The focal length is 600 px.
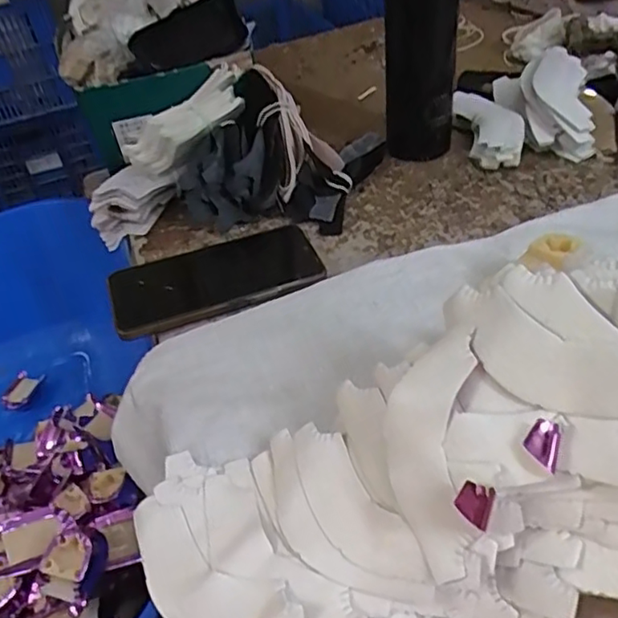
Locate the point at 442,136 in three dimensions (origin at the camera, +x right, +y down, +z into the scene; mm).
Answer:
(133, -172, 591)

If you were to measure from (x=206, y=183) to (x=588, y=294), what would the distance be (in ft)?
1.12

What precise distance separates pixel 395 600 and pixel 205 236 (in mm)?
351

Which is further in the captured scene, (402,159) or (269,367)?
(402,159)

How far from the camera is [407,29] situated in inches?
21.07

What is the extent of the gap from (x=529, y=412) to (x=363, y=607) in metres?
0.12

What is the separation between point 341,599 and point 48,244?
2.132 ft

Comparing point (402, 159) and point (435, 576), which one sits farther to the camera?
point (402, 159)

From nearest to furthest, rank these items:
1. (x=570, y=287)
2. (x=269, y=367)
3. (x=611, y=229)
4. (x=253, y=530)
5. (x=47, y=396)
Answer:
(x=570, y=287) < (x=253, y=530) < (x=269, y=367) < (x=611, y=229) < (x=47, y=396)

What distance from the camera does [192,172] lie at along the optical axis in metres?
0.51

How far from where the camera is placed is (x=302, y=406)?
388 mm

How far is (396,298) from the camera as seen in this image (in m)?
0.43

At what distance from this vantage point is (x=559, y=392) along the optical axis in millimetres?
255

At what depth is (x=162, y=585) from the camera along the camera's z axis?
299 millimetres

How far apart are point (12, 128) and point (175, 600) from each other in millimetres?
1684

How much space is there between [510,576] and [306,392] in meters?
0.17

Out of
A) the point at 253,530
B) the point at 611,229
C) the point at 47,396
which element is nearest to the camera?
the point at 253,530

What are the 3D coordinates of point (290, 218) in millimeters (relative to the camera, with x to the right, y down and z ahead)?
(-17, -82, 541)

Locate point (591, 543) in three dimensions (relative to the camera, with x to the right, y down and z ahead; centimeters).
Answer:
(12.2, 10.1, 25.7)

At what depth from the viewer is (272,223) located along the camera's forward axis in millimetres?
548

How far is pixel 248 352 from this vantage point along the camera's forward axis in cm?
40.8

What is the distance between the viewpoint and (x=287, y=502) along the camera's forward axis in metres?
0.31

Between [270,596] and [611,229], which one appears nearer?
[270,596]
